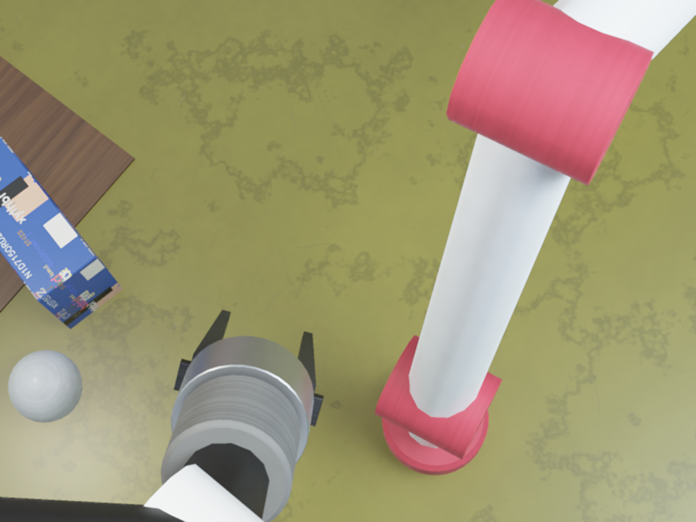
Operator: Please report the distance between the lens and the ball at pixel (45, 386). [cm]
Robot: Depth: 92.8 cm.
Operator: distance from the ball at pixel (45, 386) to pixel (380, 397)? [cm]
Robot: Estimated: 27.4 cm.
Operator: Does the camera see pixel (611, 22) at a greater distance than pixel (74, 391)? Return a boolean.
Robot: false
